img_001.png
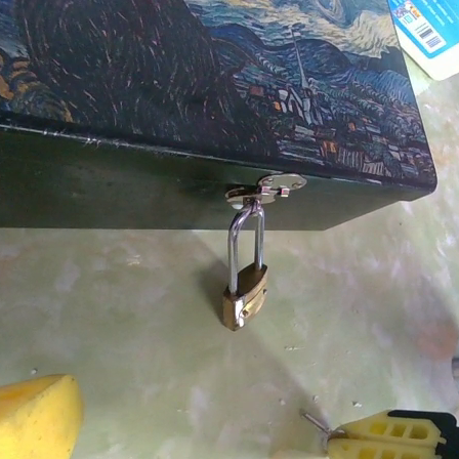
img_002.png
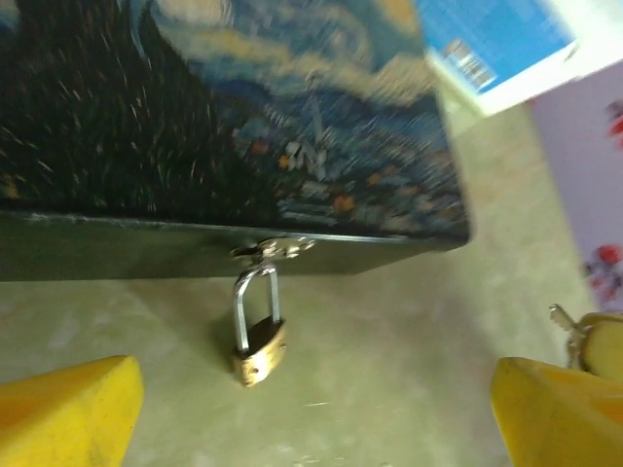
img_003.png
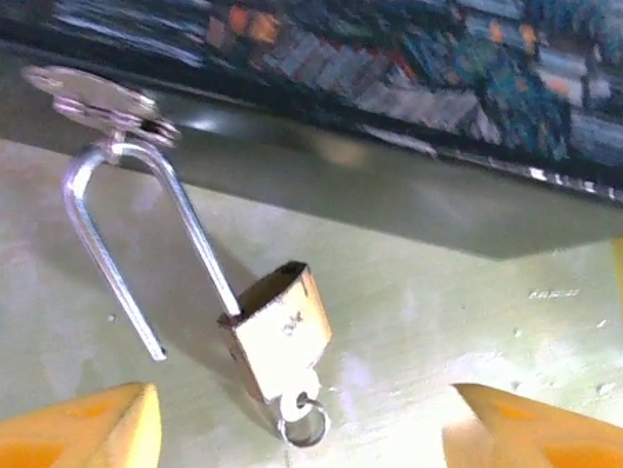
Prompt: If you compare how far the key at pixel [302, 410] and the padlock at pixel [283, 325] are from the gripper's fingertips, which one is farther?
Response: key

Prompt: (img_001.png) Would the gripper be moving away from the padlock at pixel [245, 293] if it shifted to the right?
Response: yep

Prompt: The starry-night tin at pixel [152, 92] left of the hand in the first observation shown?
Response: yep

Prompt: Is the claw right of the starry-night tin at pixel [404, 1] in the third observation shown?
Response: nope

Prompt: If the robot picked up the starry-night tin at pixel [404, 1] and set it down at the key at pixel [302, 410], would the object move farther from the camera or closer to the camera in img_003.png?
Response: farther

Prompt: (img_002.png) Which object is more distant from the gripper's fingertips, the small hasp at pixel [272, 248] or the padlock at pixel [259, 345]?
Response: padlock

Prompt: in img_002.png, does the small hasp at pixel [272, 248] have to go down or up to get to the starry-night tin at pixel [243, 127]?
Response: up

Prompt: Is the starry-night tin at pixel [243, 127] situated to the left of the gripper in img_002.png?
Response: yep

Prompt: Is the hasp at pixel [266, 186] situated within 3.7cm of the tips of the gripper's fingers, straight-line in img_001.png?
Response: nope

